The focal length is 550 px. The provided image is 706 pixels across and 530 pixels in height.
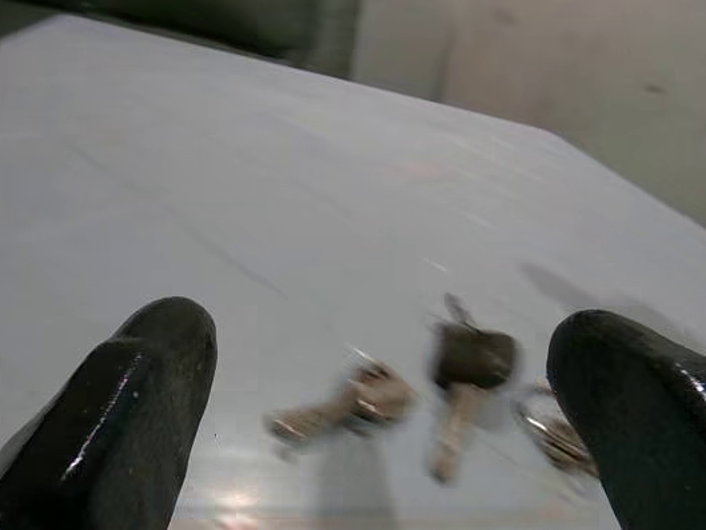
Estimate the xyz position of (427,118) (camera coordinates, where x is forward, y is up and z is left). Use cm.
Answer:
(78.5, 20.8, -10.7)

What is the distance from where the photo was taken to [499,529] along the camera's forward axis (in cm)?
17.3

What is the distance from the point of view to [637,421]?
0.251 feet

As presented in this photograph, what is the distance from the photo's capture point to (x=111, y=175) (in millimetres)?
327

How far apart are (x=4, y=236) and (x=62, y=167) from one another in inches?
3.65

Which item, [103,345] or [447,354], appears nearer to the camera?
[103,345]

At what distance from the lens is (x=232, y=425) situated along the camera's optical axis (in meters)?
0.179

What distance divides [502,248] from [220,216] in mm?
203

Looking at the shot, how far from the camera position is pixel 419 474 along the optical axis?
0.606 feet

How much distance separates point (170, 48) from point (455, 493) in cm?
73.0

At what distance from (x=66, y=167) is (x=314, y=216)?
151 millimetres

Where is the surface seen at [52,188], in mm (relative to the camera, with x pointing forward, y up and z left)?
(292, 41, 162)

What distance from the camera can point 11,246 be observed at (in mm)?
235

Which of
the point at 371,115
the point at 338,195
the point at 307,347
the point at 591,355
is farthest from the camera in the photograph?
the point at 371,115

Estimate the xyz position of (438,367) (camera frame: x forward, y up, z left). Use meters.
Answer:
(0.233, -0.044, -0.037)

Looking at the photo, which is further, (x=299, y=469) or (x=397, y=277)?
(x=397, y=277)

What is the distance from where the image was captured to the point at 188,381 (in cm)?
8.6

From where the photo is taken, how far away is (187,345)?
0.086 m

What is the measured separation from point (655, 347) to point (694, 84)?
105.4 centimetres

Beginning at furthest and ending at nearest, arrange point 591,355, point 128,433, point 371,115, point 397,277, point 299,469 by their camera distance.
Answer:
point 371,115
point 397,277
point 299,469
point 591,355
point 128,433

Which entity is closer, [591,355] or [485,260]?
[591,355]

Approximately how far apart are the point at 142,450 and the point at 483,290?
11.01 inches

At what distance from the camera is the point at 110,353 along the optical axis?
0.240 ft
